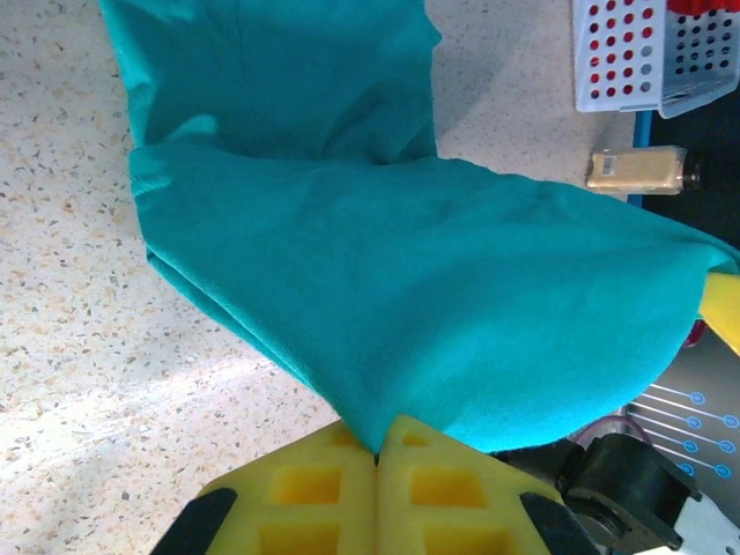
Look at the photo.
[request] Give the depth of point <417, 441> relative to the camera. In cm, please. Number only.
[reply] 7.9
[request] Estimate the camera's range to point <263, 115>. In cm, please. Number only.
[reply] 23.5
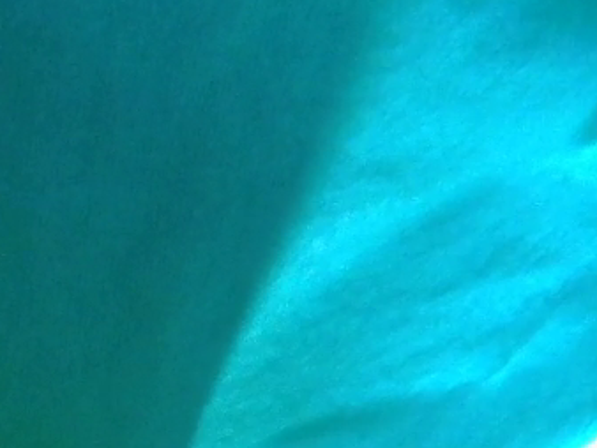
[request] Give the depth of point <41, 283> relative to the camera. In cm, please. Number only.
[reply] 7.5
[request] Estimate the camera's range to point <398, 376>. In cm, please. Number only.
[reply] 11.1
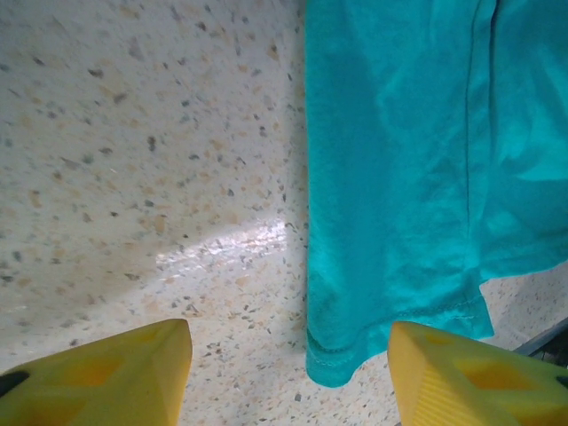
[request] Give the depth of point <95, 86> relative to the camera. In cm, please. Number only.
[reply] 8.8
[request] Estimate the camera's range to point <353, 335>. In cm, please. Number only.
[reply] 14.2
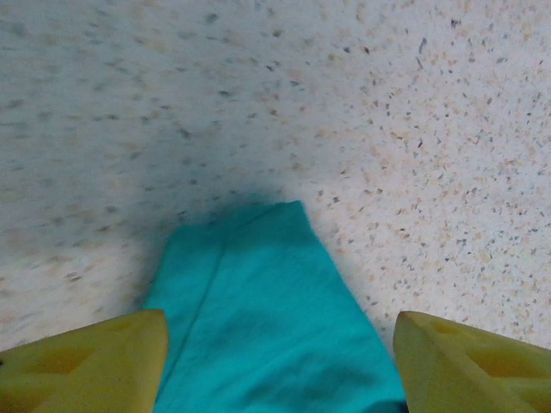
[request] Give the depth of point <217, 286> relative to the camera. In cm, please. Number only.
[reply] 11.9
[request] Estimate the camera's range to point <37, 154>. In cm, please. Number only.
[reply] 10.7
